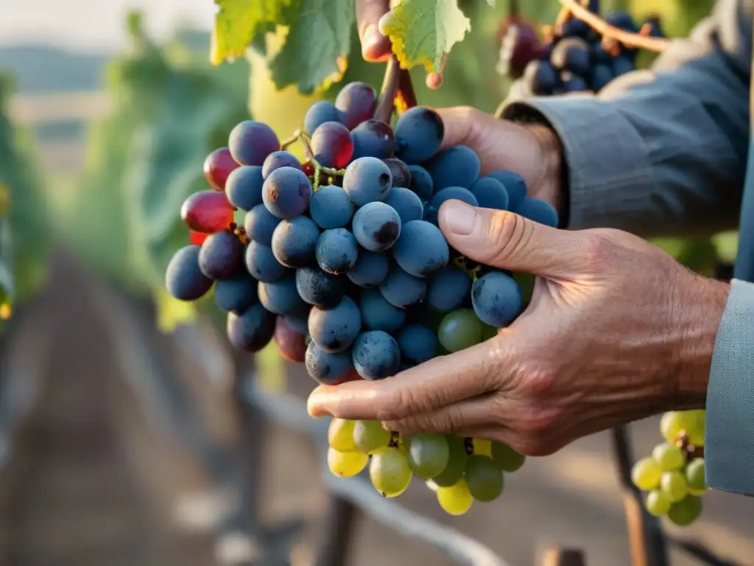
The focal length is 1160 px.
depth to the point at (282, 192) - 44 cm
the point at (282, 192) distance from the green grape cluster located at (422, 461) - 13 cm
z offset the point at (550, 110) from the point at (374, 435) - 9 cm
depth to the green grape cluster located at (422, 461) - 49 cm
